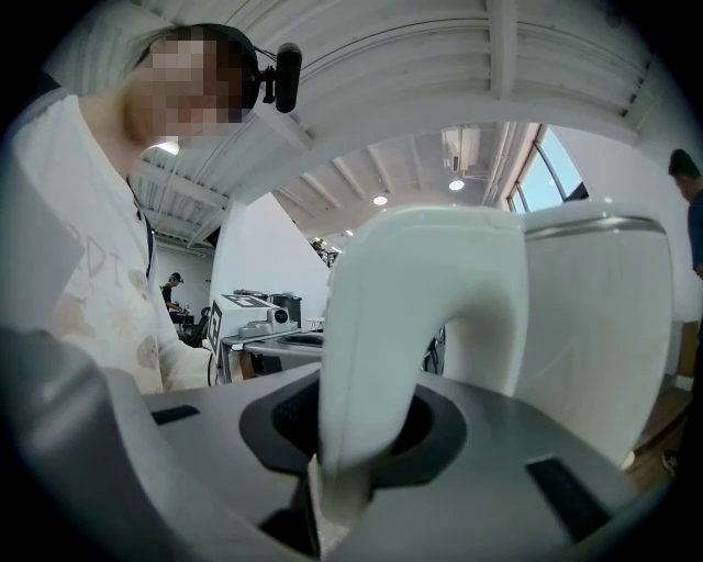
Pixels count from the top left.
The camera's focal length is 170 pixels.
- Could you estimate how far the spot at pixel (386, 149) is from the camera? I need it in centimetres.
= 470.6
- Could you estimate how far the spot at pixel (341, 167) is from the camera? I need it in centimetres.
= 550.7
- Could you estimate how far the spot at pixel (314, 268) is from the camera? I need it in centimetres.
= 497.9
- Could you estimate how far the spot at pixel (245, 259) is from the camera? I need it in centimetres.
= 271.0
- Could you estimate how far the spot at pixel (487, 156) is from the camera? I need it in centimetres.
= 357.6
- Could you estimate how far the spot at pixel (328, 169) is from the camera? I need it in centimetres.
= 563.9
